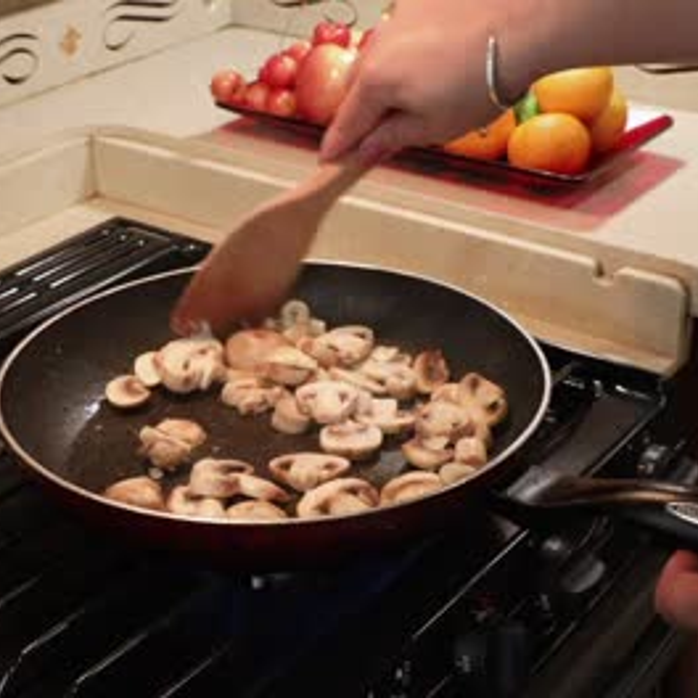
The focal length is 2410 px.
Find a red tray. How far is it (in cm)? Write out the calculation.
Pixel: (508, 170)
Edges: (218, 101), (667, 128)
Apparent size = √((667 - 218)² + (128 - 101)²) = 450 px
Real size ≈ 30.8 cm
Distance = focal length × real size / apparent size = 2410 × 30.8 / 450 = 165.0 cm
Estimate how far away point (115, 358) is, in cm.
147.7
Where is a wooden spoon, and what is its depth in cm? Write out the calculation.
Pixel: (263, 252)
Edges: (186, 331), (355, 157)
Apparent size = √((355 - 186)² + (331 - 157)²) = 243 px
Real size ≈ 14.0 cm
Distance = focal length × real size / apparent size = 2410 × 14.0 / 243 = 138.8 cm
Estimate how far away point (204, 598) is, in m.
1.26
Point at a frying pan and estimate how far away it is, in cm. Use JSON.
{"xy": [337, 294], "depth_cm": 151.0}
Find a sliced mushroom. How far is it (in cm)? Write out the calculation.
Pixel: (308, 469)
Edges: (268, 469), (347, 466)
Apparent size = √((347 - 268)² + (469 - 466)²) = 79 px
Real size ≈ 4.4 cm
Distance = focal length × real size / apparent size = 2410 × 4.4 / 79 = 134.2 cm
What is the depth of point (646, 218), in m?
1.55
